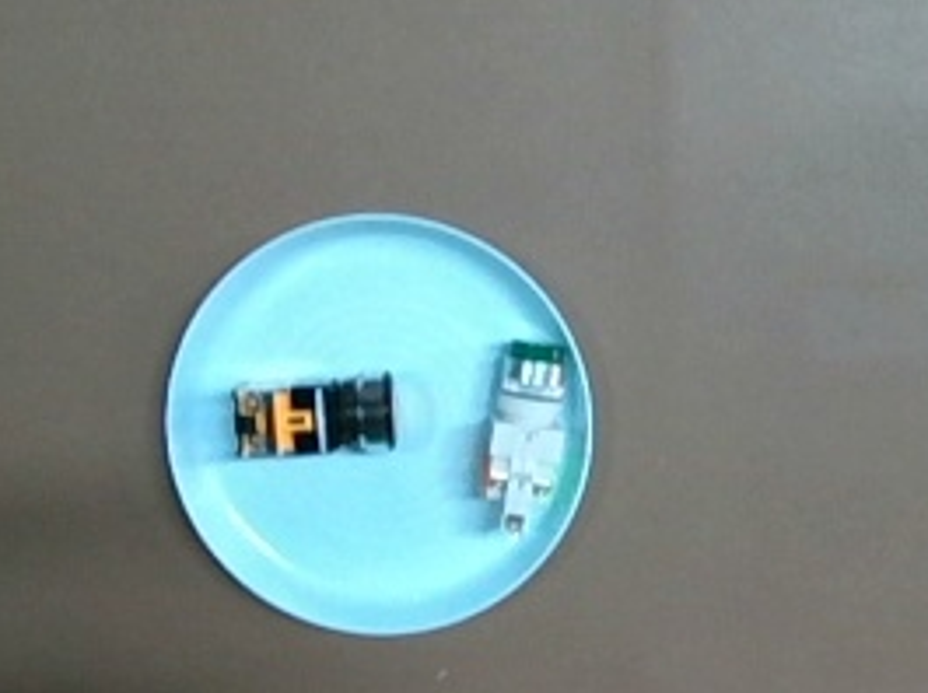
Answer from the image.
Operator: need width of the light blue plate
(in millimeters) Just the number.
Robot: 186
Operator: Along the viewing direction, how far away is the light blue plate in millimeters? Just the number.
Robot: 613
